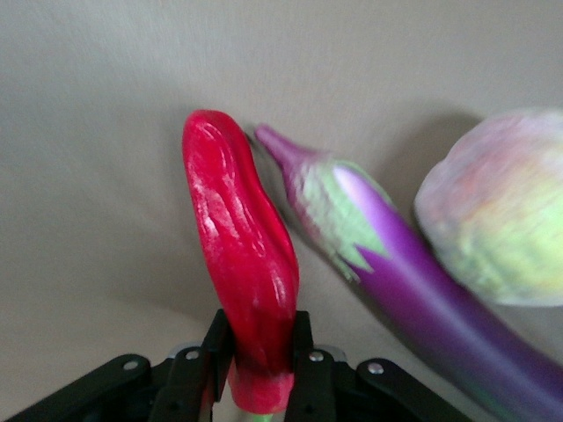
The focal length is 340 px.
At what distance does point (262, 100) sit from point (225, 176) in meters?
0.057

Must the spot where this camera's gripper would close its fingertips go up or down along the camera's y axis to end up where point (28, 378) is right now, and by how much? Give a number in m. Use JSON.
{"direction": "down", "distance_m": 0.024}

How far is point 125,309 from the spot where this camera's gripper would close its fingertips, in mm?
73

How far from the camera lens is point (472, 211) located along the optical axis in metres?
0.121

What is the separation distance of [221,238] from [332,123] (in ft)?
0.262

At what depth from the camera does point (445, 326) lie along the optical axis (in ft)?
0.472

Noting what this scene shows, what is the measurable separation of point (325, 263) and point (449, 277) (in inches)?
2.28

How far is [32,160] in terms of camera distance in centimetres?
16.1

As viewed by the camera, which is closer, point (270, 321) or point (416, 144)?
point (270, 321)

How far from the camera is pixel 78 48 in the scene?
154mm

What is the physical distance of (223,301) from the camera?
132 millimetres

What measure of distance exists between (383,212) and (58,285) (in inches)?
6.35

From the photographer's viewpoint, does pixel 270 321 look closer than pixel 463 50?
Yes

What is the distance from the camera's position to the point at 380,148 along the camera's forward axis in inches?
6.53

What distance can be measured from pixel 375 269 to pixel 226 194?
0.067 metres

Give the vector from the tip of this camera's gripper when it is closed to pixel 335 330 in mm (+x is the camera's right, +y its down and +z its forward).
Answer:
(37, -2, 15)

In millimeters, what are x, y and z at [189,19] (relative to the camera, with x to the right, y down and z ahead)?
(-43, -89, 154)

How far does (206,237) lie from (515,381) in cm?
14.7

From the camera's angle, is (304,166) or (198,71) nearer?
(304,166)

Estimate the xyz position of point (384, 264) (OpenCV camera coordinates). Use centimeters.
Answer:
(4.1, 2.0, 13.8)

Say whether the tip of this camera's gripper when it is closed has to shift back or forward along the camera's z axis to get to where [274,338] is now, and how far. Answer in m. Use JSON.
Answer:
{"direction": "back", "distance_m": 0.031}

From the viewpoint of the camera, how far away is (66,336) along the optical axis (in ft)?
0.573

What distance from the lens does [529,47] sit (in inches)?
6.33

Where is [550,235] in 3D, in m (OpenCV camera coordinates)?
(0.085, 0.006, 0.108)

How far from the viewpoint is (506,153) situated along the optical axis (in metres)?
0.117
